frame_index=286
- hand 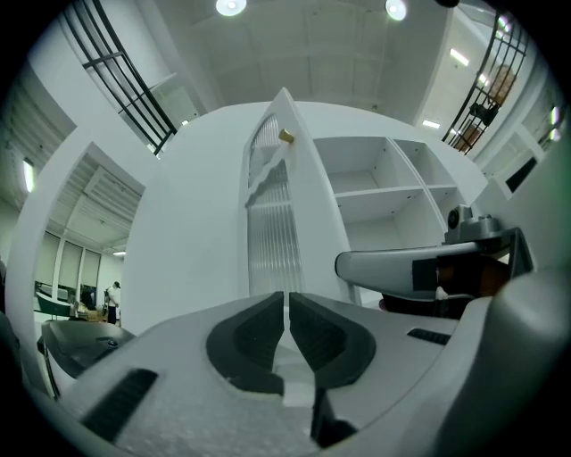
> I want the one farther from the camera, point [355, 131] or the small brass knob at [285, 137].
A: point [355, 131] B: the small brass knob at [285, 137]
A: point [355, 131]
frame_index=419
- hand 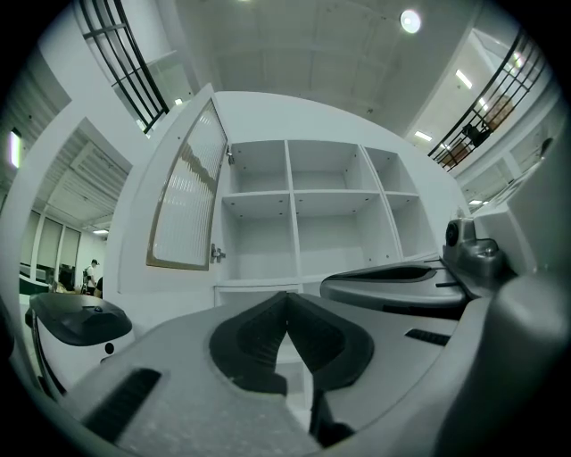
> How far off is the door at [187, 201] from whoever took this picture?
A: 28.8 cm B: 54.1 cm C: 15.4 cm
A: 28.8 cm
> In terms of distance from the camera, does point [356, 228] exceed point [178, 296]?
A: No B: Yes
B: Yes
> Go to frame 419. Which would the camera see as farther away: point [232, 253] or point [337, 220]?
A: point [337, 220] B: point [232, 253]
A: point [337, 220]
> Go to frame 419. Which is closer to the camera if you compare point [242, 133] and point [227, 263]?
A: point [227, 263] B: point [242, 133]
A: point [227, 263]
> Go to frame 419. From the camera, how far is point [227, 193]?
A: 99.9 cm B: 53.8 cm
B: 53.8 cm
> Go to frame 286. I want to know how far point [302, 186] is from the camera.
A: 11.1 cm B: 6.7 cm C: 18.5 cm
C: 18.5 cm
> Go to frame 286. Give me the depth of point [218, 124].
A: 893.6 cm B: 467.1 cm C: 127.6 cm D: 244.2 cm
C: 127.6 cm
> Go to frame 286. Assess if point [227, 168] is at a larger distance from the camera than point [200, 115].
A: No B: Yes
A: No
